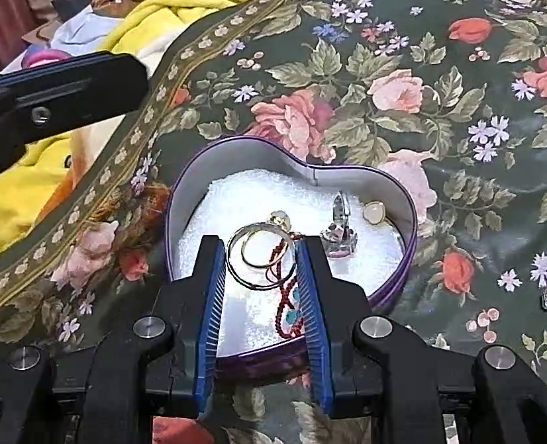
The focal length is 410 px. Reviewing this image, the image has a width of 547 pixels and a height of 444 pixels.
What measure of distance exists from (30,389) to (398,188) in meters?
0.141

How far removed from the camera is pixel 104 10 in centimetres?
68.0

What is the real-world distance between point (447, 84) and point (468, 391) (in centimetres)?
18.5

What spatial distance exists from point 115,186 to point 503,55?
25.9 cm

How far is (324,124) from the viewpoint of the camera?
0.706ft

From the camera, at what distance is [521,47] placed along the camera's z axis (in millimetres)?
195

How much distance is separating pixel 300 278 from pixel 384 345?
0.125 feet

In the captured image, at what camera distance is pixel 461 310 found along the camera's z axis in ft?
0.516

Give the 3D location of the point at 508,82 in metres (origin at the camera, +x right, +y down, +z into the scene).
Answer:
(0.131, -0.070, 0.188)

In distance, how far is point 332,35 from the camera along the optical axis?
0.834ft

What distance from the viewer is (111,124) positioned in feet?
1.004

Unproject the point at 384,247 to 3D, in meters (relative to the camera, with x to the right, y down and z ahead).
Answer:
(0.043, 0.011, 0.156)

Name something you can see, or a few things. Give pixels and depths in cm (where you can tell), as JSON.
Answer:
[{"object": "purple heart-shaped tin", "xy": [391, 206], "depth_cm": 16.3}, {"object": "red bead bracelet", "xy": [283, 295]}, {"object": "silver ring", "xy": [339, 225]}]

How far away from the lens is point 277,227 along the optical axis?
0.537 feet

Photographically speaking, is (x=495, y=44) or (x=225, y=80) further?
(x=225, y=80)

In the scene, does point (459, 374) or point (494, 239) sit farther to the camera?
point (494, 239)

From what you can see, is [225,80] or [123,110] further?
[225,80]

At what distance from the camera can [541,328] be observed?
0.146 meters
